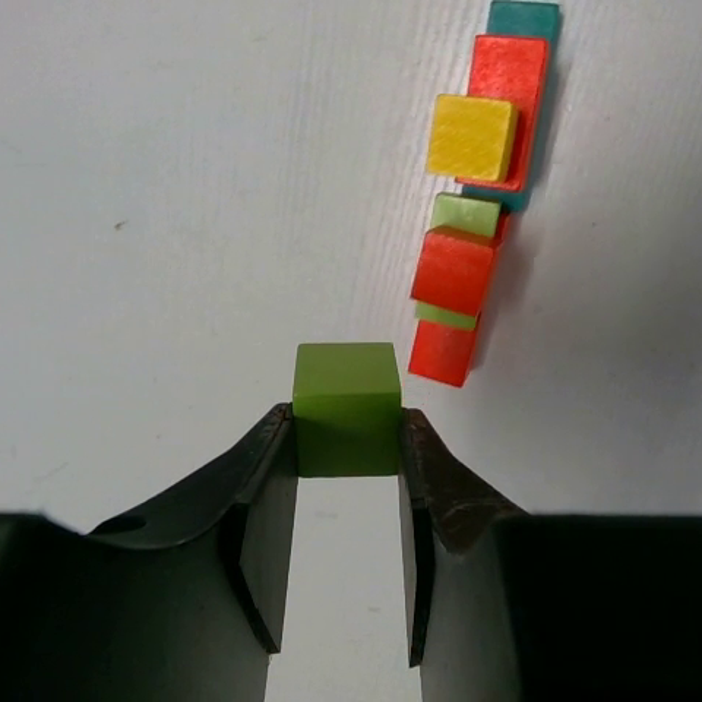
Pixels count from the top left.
**Question:** Please compare the lime-green cube near [347, 407] and the red bar near [506, 81] and say which is nearer to the camera.
**Answer:** lime-green cube

**Question:** Could a parallel gripper set to 0.04 m close around the red cube near [452, 271]? True or false?
**Answer:** true

**Question:** farther from camera: the yellow cube near [470, 135] or the tower near [477, 220]?
**Answer:** tower

**Question:** The yellow cube near [470, 135] less wide than 0.012 m? True or false?
**Answer:** false

**Question:** How far would I have to move to get from the red bar near [506, 81] to the tower near [477, 220] in a straight line? (in meters)
**Answer:** 0.048

**Question:** Along the viewing direction, how far away is the red cube near [452, 271]? (in meters)
**Answer:** 0.198

**Question:** Does the lime-green cube near [347, 407] stretch wider than 0.04 m? True or false?
**Answer:** false

